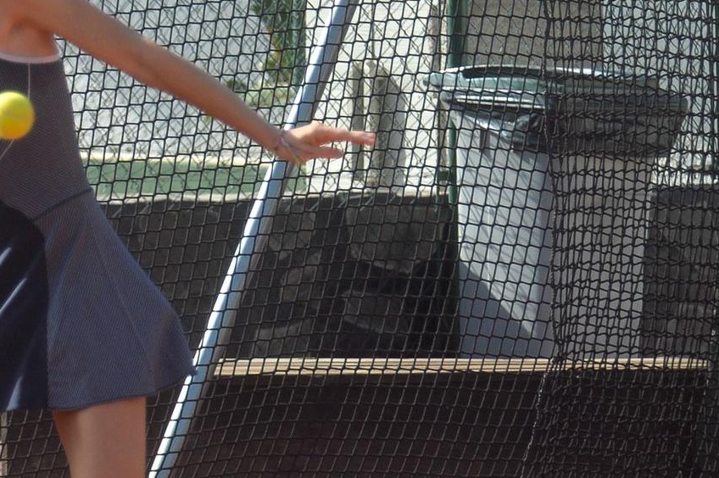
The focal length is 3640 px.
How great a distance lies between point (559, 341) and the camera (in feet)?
44.0

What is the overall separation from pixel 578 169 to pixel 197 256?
2542 mm

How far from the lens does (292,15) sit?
15.7 metres

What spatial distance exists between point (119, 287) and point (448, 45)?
330 inches

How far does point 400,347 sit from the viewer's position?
15.6 meters

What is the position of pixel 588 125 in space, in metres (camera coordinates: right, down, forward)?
(0.87, -0.43, 13.97)

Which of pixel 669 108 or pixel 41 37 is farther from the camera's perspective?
pixel 669 108

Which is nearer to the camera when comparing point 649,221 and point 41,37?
point 41,37

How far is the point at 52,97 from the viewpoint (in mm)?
7379

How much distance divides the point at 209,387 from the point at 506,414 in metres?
1.26

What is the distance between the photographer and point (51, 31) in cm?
736

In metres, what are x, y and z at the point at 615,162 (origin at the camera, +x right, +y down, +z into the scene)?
(0.97, -0.29, 13.88)

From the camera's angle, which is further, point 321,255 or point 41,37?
point 321,255

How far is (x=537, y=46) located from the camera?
17.3m

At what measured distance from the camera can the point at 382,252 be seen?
51.6 feet

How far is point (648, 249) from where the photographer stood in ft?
45.9

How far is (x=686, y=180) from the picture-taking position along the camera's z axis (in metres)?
14.7

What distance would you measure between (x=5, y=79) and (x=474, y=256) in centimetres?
824

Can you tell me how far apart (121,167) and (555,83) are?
24.9ft

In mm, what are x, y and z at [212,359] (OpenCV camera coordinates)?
(-526, 432, 13022)

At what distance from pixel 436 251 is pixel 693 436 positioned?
218 cm
